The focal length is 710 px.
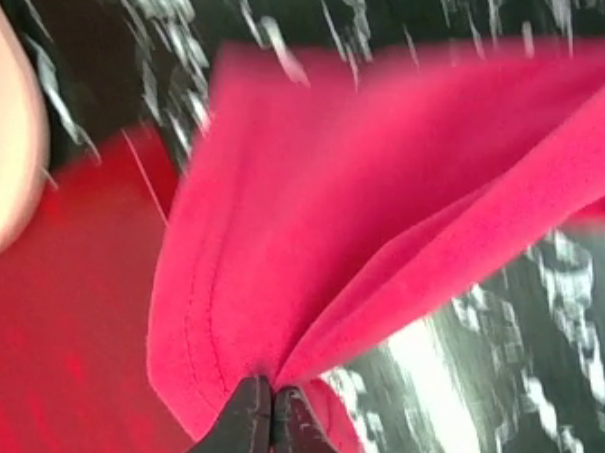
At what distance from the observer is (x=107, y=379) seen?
45.3 cm

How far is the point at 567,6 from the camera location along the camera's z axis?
367 millimetres

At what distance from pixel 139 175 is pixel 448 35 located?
0.191m

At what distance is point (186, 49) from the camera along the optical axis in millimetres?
420

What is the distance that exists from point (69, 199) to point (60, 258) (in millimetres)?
40

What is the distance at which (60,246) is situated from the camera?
0.451 metres

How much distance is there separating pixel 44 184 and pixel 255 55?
16.0cm

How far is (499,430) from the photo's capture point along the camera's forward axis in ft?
1.305

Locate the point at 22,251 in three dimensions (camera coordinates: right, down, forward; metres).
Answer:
(-0.185, 0.017, 0.460)

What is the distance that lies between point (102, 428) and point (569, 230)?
1.044ft

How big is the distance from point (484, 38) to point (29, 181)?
0.274m

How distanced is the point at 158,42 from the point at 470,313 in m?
0.239

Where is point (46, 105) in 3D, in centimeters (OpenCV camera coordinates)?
(-16.1, -7.5, 44.7)

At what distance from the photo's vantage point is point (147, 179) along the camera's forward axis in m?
0.421

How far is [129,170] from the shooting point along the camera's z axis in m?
0.425

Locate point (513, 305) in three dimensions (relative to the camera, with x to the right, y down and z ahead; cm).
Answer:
(11.6, 4.4, 38.9)

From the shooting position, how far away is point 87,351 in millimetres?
455

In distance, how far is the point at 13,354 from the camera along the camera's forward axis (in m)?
0.472
